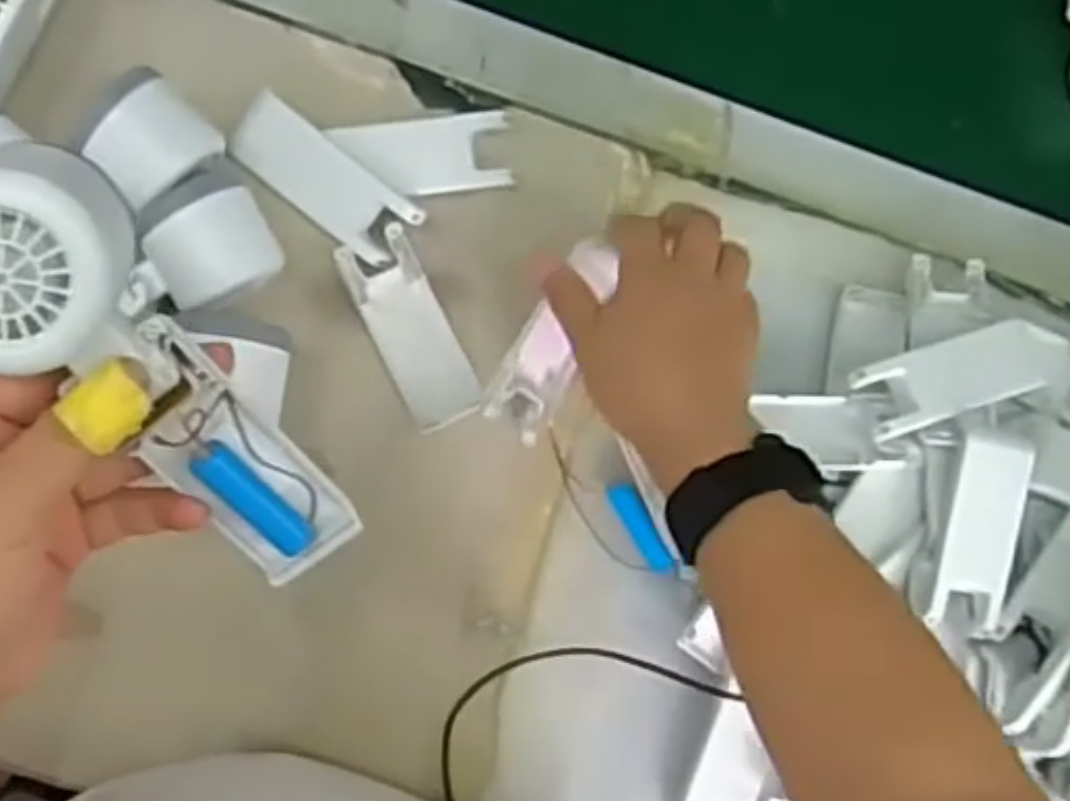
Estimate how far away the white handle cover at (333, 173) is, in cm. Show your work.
Edge pixels: (255, 98), (418, 224)
Actual size ≈ 10.6 cm
Apparent size = √((418 - 255)² + (224 - 98)²) = 206 px
Focal length ≈ 1150 px
Depth = focal length · actual size / apparent size = 1150 · 10.6 / 206 = 59.2 cm
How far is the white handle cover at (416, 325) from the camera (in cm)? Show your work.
Edge pixels: (379, 225), (471, 413)
Actual size ≈ 10.9 cm
Apparent size = √((471 - 379)² + (413 - 225)²) = 209 px
Depth = focal length · actual size / apparent size = 1150 · 10.9 / 209 = 60.0 cm
